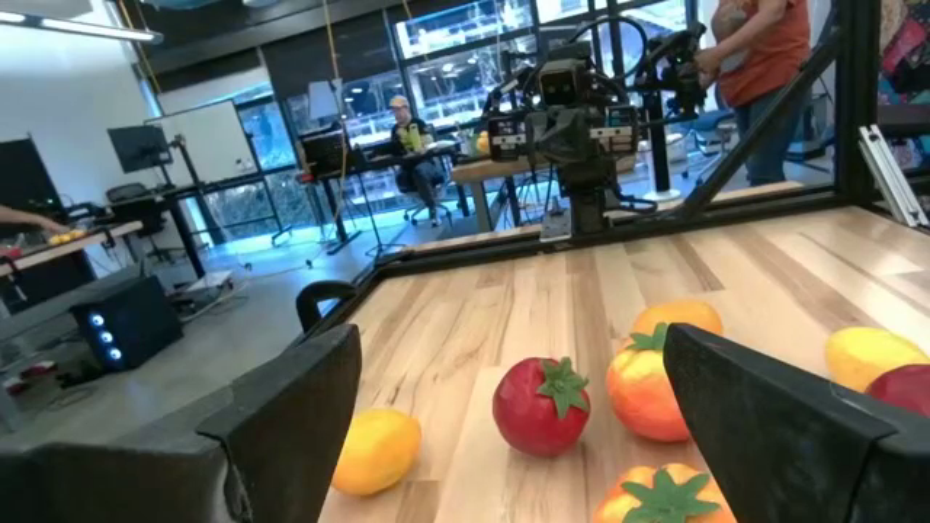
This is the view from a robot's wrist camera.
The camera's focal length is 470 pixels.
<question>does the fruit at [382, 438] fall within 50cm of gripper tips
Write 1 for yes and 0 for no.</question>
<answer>1</answer>
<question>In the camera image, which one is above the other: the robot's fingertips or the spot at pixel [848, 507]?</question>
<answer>the robot's fingertips</answer>
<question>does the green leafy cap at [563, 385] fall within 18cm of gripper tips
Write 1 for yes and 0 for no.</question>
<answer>0</answer>
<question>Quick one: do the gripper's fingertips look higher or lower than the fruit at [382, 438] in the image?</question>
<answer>higher</answer>
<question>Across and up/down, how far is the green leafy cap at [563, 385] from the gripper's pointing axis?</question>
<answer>right: 5.3cm; down: 13.1cm</answer>
